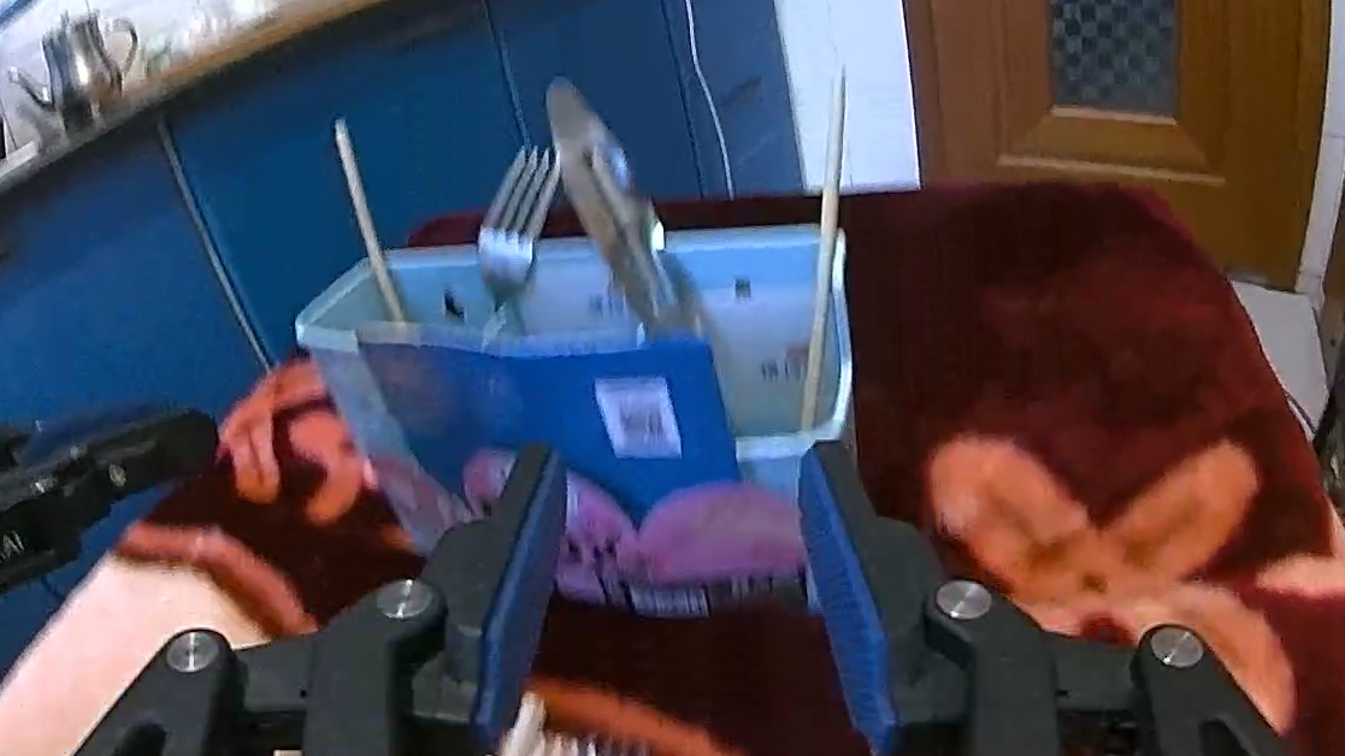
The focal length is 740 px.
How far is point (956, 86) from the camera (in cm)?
137.6
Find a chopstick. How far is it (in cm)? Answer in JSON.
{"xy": [358, 195], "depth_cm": 28.4}
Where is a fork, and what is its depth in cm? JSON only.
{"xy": [505, 249], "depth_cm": 26.7}
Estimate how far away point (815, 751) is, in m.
0.183
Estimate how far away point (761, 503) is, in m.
0.208
